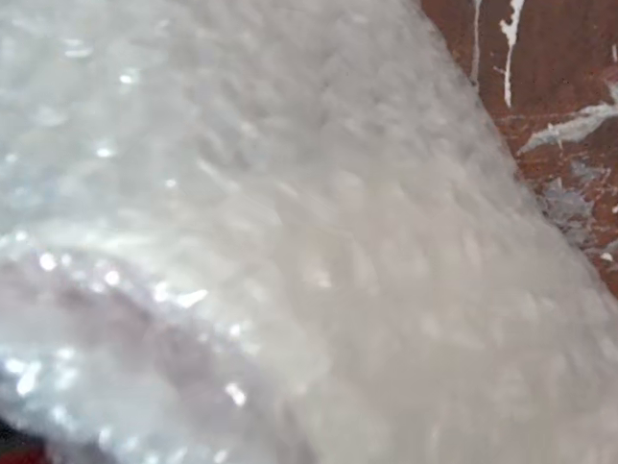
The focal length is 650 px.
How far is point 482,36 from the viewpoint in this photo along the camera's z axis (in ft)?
0.452

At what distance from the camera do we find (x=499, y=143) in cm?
13.8

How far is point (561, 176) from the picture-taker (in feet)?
0.434

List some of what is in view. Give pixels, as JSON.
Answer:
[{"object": "bubble wrap", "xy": [220, 130]}]

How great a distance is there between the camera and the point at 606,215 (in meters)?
0.128
